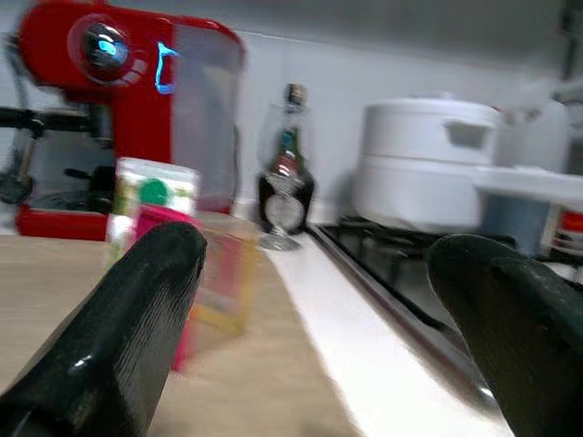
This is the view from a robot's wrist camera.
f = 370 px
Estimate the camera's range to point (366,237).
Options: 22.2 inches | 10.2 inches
22.2 inches
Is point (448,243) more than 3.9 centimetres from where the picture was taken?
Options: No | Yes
Yes
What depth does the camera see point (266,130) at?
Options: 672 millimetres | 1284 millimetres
672 millimetres
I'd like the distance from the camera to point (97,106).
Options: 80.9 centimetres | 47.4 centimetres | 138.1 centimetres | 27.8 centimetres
47.4 centimetres
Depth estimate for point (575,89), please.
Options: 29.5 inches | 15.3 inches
29.5 inches
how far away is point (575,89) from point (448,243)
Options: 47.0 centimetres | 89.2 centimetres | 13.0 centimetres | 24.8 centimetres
89.2 centimetres
